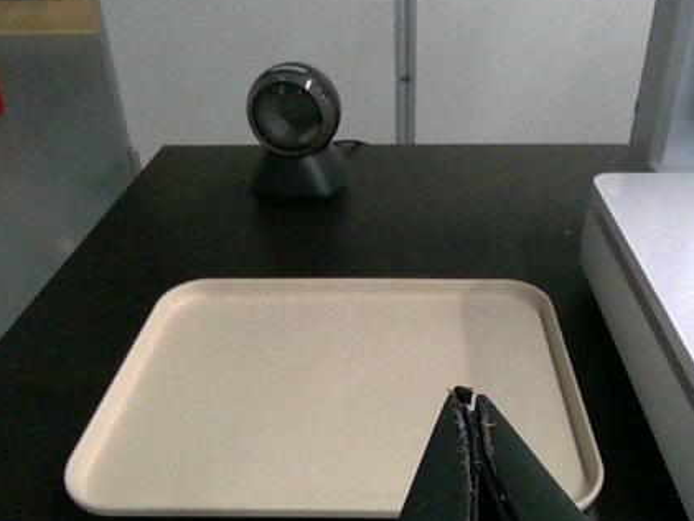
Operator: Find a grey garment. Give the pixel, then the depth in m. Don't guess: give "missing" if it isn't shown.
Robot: missing
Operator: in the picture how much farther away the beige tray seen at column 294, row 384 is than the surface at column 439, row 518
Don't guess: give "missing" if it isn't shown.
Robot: approximately 0.385 m
